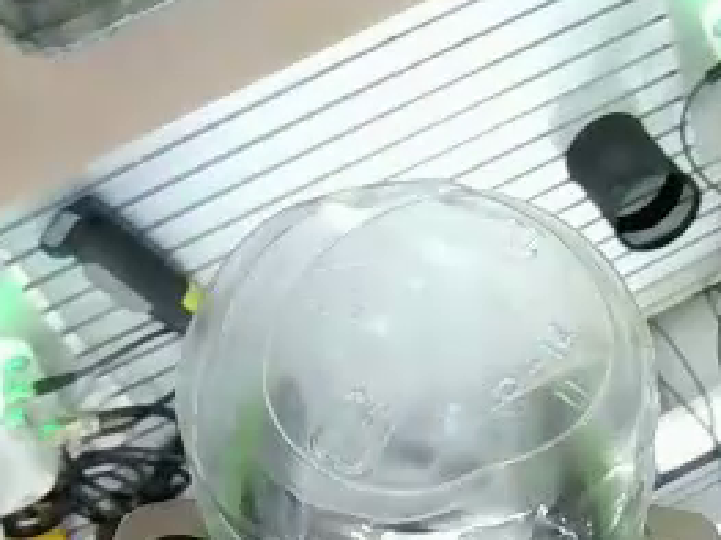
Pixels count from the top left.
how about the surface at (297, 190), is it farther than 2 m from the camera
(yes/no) No
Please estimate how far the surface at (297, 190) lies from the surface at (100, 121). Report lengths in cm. 26.5 cm
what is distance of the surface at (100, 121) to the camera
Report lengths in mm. 567 mm
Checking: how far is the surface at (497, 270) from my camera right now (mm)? 122 mm
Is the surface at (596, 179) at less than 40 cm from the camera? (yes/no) No
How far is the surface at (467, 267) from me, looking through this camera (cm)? 12.2 cm
